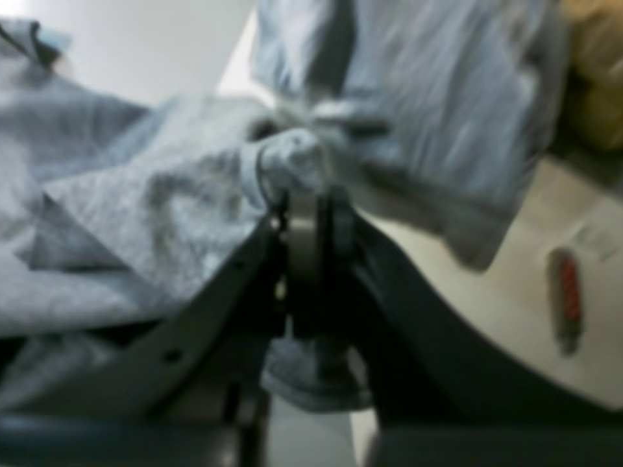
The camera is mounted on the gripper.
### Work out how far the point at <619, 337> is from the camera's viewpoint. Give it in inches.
~9.2 in

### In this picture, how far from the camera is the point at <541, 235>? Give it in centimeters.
~25.3 cm

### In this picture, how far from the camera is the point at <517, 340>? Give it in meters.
~0.229 m

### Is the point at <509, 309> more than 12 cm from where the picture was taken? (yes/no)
yes

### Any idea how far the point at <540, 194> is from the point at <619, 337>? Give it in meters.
~0.109 m

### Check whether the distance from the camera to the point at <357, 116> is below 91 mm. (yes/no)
no

